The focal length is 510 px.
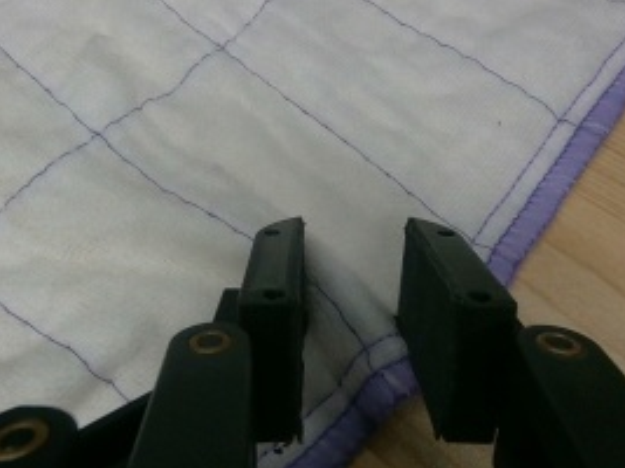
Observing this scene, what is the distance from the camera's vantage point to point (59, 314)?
99mm

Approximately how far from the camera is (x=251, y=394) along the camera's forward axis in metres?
0.061

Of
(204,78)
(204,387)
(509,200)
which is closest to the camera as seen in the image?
(204,387)

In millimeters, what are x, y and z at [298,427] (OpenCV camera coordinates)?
(-2, 30, 78)

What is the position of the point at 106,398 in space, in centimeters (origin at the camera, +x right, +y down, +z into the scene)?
(-3.8, 3.0, 9.1)

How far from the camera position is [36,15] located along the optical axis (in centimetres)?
15.8

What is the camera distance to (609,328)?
11.2 centimetres

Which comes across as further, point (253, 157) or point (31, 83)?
point (31, 83)

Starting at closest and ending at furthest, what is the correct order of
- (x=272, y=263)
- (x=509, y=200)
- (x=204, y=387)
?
(x=204, y=387) → (x=272, y=263) → (x=509, y=200)

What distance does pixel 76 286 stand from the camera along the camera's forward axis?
102 millimetres

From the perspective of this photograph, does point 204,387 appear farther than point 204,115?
No

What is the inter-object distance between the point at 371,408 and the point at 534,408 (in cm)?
4.4

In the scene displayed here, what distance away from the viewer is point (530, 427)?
63mm

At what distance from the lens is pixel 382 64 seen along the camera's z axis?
0.145 m

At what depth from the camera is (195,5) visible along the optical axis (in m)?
0.156

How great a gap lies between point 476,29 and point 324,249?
91 millimetres

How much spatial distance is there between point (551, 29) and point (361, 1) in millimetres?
57

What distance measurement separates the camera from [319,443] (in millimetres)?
88

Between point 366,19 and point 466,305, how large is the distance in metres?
0.112

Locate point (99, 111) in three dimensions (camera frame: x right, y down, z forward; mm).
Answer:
(-58, -33, 137)

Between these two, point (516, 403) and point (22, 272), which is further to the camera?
point (22, 272)

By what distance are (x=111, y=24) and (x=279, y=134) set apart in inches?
2.74
